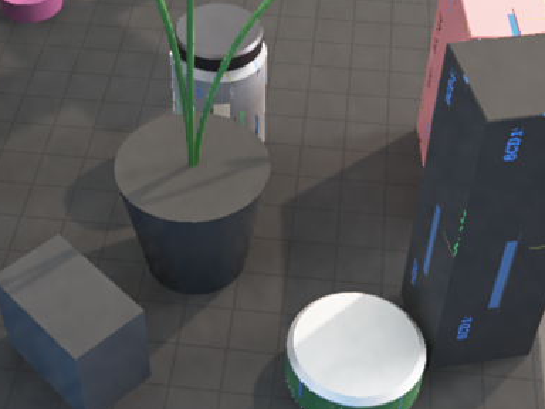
Under 200 cm from the camera, the surface at [153, 256]? Write 1 for yes and 0 for no.
1

Where along the depth axis is the surface at [205, 68], counting from the camera, in cm?
70.7 cm

What's the camera's distance to the block @ [74, 327], in cm?
59.6 cm

Tell me how far into the scene the can @ [354, 361] sits, measured from the camera. (in cm)
62.5 cm

Camera-to-surface at [504, 110] range, in cm?
51.5 cm

How far back from the lens is the surface at [514, 128], in cm?
51.6 cm

Is the camera more than 70 cm away from the box @ [501, 192]? Write 1 for yes and 0 for no.
0

